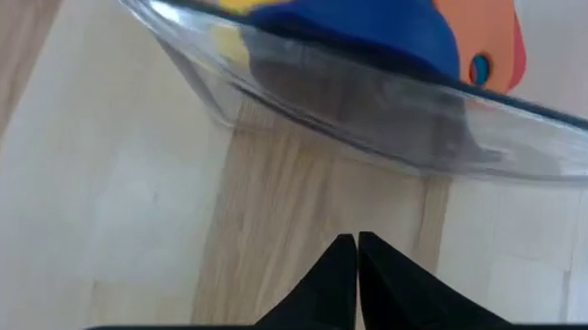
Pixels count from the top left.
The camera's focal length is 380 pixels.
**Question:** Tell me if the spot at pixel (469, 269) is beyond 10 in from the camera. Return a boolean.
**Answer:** false

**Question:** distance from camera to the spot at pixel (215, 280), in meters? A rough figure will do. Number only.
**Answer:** 0.16

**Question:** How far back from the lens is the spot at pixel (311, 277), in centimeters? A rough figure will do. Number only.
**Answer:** 8

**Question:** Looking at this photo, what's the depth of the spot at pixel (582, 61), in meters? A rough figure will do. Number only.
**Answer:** 0.21

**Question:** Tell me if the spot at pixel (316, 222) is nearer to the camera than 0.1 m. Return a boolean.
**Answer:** false

